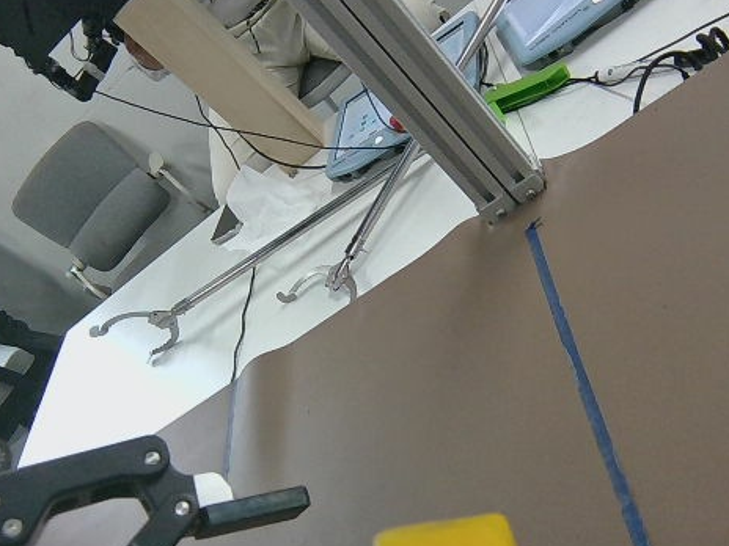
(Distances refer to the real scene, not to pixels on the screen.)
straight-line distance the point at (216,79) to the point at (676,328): 0.95 m
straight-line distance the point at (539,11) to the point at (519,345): 0.62 m
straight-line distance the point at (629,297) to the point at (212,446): 0.49 m
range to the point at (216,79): 1.24 m
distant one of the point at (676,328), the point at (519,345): the point at (519,345)
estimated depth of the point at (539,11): 1.01 m
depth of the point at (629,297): 0.53 m
